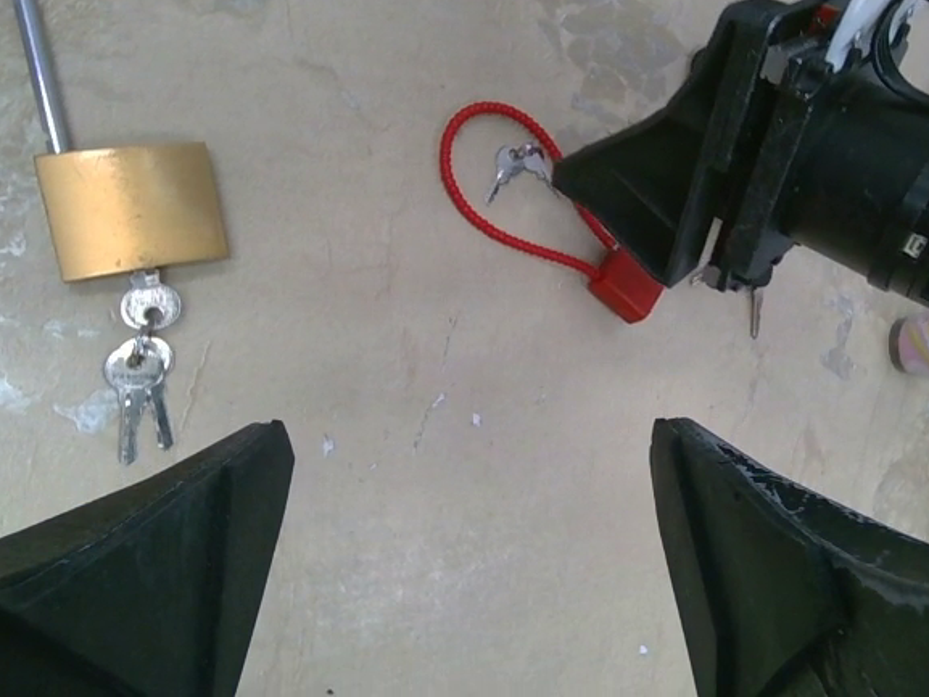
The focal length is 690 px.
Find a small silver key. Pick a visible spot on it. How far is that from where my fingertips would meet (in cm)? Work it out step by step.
Where the fingertips would meet: at (473, 434), depth ≈ 14.8 cm
Small silver key: at (150, 303), depth ≈ 25.5 cm
Forward = object depth - fingertip depth = 25.5 - 14.8 = 10.7 cm
Right of the fingertips ≈ -12.5 cm
Down from the fingertips ≈ -3.0 cm
Total distance = sqrt(forward^2 + right^2 + down^2) = sqrt(10.7^2 + (-12.5)^2 + (-3.0)^2) = 16.7 cm
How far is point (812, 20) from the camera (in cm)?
20.5
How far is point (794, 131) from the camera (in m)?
0.202
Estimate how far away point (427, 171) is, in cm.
32.1
